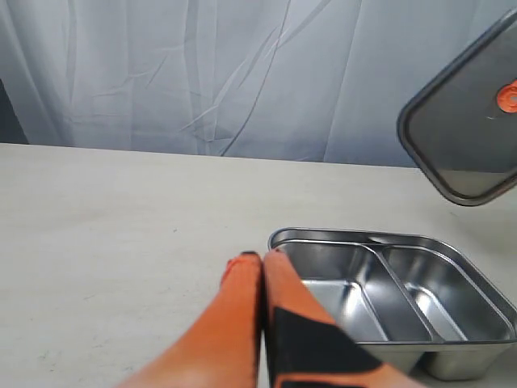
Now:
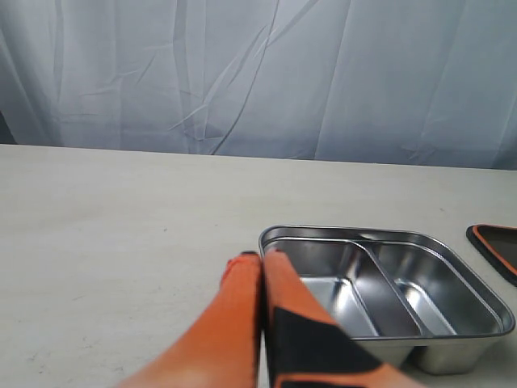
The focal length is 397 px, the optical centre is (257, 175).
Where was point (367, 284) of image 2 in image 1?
[377, 288]
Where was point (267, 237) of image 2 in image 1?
[276, 239]
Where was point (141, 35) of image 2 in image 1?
[153, 37]
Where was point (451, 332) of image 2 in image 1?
[462, 338]
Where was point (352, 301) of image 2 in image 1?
[362, 305]
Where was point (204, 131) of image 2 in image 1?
[214, 132]
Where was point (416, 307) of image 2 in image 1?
[426, 312]
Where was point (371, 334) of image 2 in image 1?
[381, 338]
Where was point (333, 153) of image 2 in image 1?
[342, 156]
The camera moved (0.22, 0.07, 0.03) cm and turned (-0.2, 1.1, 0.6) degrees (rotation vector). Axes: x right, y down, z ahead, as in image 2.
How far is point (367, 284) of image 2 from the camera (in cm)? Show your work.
In image 1: (377, 288)
Lens distortion: small
With the camera's turn undone = (377, 288) rotated by (0.2, -1.1, -0.6) degrees = (370, 285)
Shift in x = 370 - 367 = 3 px, too small to triangulate
Depth ≈ 42.3 cm
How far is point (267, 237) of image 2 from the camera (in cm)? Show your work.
In image 1: (276, 239)
Lens distortion: small
With the camera's turn undone = (276, 239) rotated by (0.2, -1.1, -0.6) degrees = (269, 237)
Shift in x = 269 - 267 = 2 px, too small to triangulate
Depth ≈ 40.4 cm
